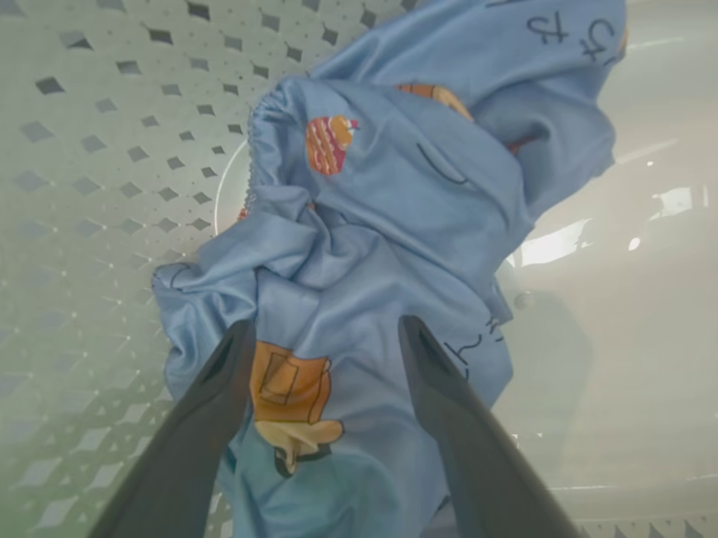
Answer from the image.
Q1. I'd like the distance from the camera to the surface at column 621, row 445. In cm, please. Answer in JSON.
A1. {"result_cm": 16.4}

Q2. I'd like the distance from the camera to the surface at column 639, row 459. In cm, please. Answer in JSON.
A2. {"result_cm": 16.2}

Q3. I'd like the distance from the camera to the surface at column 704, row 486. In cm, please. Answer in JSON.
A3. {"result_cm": 15.3}

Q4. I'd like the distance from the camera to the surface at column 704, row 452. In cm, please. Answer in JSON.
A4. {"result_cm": 15.5}

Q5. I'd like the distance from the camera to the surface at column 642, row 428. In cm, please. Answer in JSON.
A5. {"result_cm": 16.2}

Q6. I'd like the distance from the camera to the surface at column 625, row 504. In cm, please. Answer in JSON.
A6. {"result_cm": 15.8}

